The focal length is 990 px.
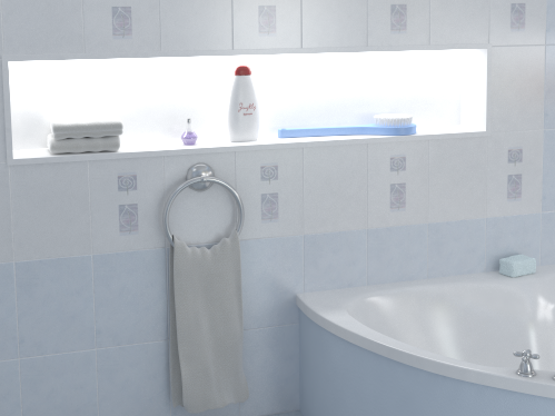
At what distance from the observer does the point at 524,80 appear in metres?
3.78

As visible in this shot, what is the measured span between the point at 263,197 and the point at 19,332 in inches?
37.0

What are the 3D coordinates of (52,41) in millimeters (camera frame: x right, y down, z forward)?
(-729, -540, 3196)

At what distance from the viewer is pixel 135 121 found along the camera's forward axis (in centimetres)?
352

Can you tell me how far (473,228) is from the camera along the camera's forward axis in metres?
3.83

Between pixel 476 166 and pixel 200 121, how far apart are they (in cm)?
108

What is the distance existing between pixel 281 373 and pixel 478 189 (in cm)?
103

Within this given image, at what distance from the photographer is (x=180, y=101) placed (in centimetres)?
356

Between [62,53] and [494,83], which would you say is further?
[494,83]

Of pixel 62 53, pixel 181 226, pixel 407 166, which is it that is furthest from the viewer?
pixel 407 166

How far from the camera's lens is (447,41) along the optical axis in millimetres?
3645

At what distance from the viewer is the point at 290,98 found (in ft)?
12.1

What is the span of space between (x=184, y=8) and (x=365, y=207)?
3.27 feet

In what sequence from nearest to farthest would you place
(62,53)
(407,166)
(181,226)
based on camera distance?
(62,53)
(181,226)
(407,166)

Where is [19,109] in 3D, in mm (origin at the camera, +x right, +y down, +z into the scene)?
(-883, -338, 3391)

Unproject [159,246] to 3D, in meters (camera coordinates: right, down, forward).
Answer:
(-0.41, 0.13, 3.44)

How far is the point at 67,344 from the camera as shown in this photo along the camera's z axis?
341 centimetres

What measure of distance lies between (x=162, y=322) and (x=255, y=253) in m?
0.40

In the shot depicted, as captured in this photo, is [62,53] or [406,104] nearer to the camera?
[62,53]

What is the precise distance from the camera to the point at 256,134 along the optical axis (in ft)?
11.7

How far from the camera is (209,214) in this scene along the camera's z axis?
3478 millimetres

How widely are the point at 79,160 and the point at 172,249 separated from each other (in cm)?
45

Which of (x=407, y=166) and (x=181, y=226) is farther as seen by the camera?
(x=407, y=166)
